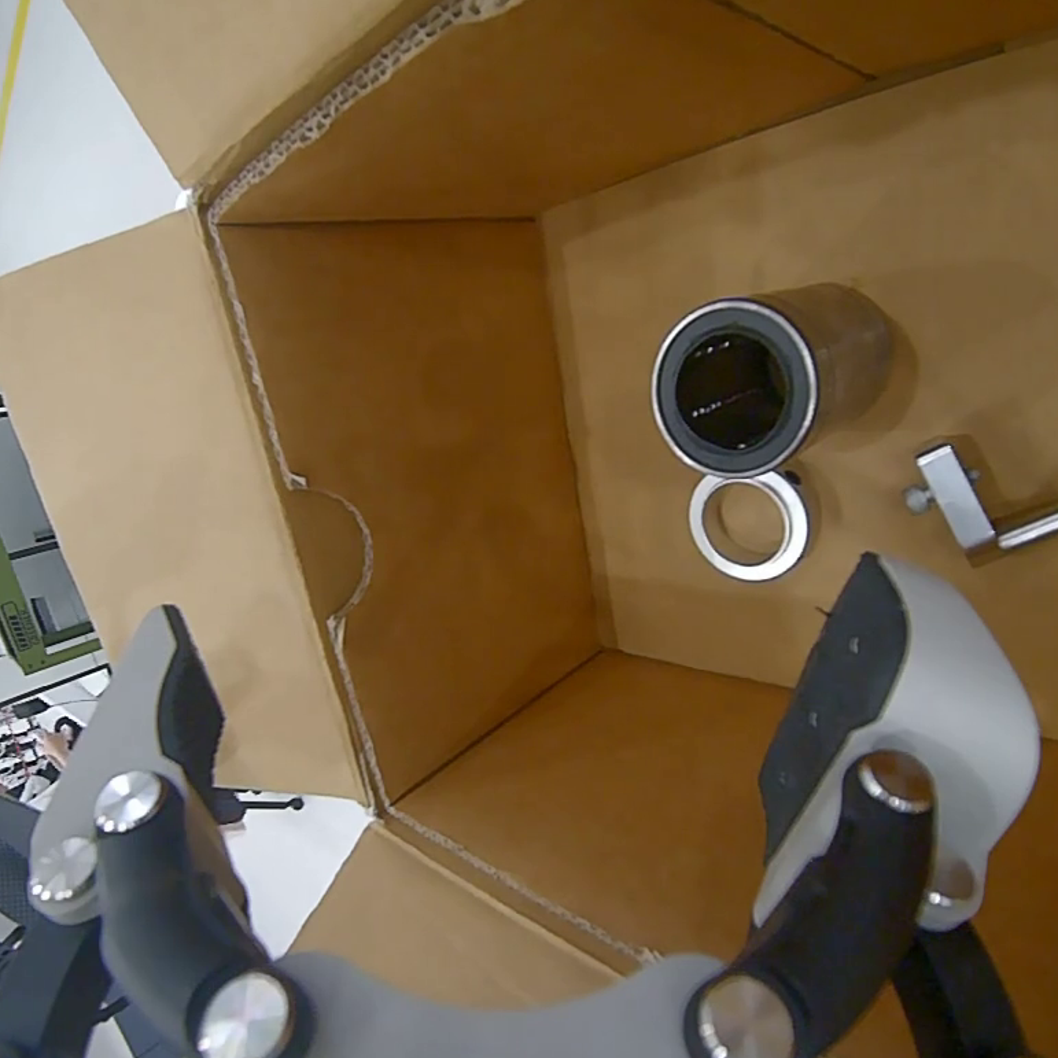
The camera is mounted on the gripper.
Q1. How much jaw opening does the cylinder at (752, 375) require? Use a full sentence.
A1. To fit around the cylinder at (752, 375), the fingers should spread 4.5 centimetres.

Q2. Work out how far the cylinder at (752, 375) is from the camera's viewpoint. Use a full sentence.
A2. From the viewpoint of this photo, the cylinder at (752, 375) is 19.8 centimetres away.

